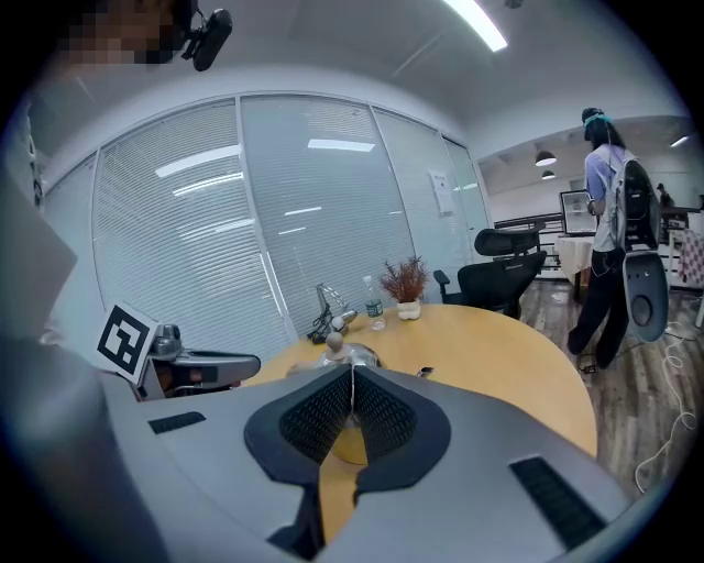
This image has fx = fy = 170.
Quick sanity check: pixel [262, 265] more than 1.4 meters out from the camera? (yes/no)
no
How far off is pixel [455, 251] from whoever took this picture? Give it in m. Digits only.
1.656
Q: distance between pixel [262, 265] and pixel [455, 251]? Give it in m. Digits only.
1.843
Give me the depth of pixel [429, 403]. Give it in m. Digits only.
0.061
depth from camera for pixel [490, 212]
Give it in m. Digits only.
2.247
Who's farther from the camera here, pixel [359, 416] or pixel [373, 177]?
pixel [373, 177]
If I'm looking through this camera, how far away is pixel [465, 218]? Give it in m. Digits only.
1.799
What's the length of the vector from pixel [359, 416] to pixel [490, 212]? Give it in m. Digits only.
3.429
